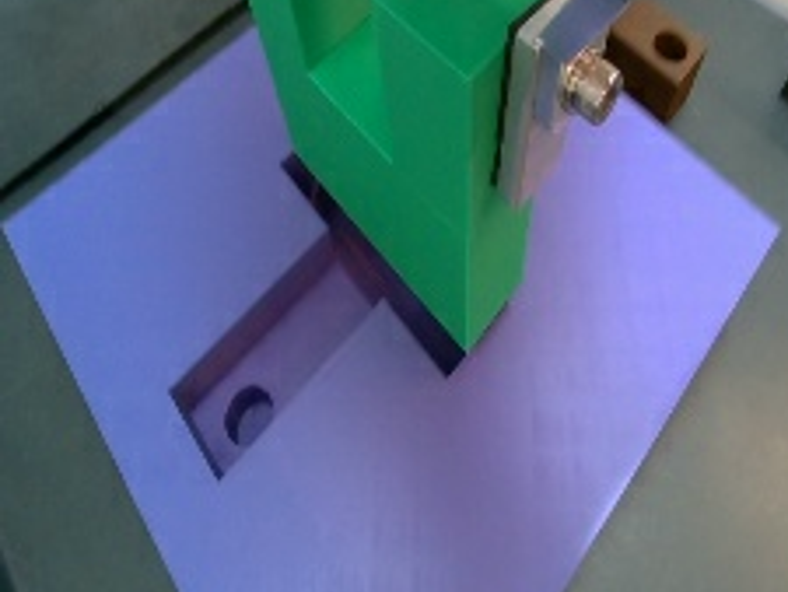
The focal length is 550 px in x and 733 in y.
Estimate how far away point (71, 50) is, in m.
0.305
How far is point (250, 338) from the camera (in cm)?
22.1
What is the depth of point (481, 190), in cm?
13.9
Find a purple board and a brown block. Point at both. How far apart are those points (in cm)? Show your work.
Purple board: pixel (397, 516), depth ≈ 17.9 cm
Brown block: pixel (660, 57), depth ≈ 29.5 cm
Difference in the image plane ≈ 19.4 cm
Depth difference = 29.5 − 17.9 = 11.6 cm
Straight-line distance = √(difference in the image plane² + depth difference²) = √(19.4² + 11.6²) = 22.6 cm
